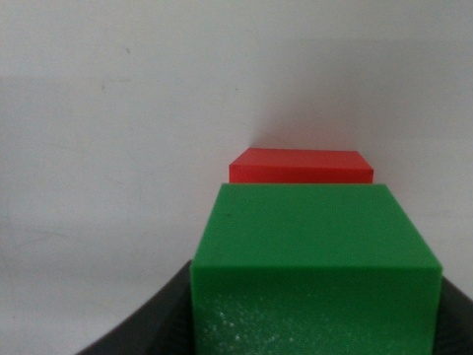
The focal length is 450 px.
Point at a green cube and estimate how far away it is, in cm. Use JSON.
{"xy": [316, 269], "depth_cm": 9.7}
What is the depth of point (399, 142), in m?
0.20
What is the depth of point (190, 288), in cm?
9.8
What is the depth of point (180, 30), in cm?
19.0
